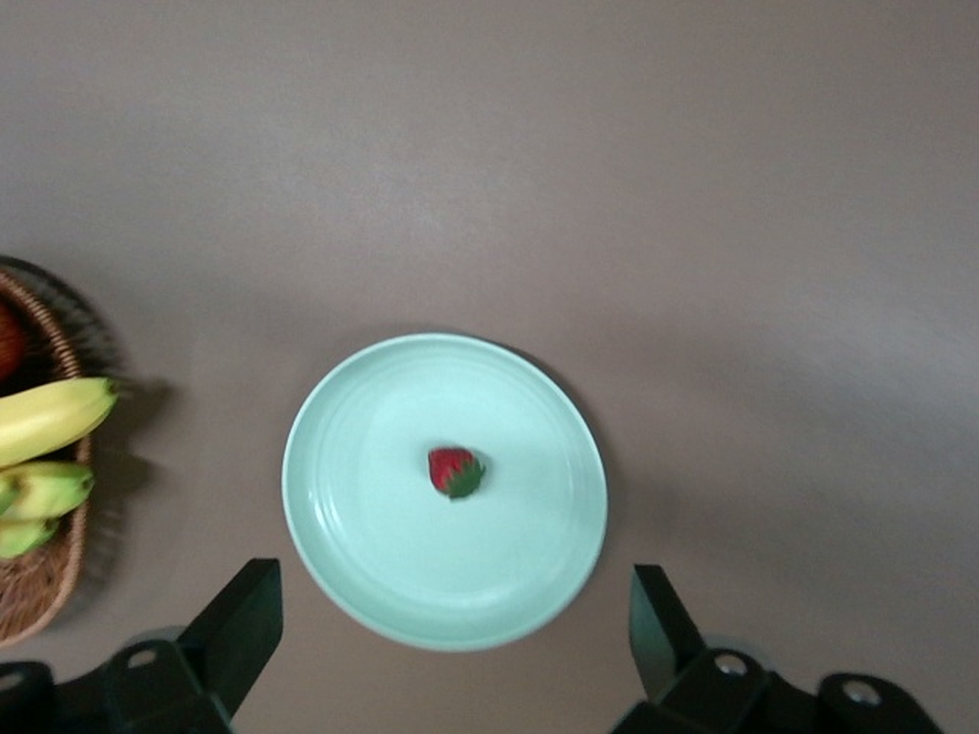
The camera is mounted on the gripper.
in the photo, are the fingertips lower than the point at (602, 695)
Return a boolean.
false
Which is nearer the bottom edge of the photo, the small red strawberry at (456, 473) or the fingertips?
the fingertips
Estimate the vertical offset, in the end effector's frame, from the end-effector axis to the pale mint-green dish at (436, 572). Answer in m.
0.086 m down
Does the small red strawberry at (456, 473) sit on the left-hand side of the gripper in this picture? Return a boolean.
true
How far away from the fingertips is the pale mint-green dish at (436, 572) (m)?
0.231 m
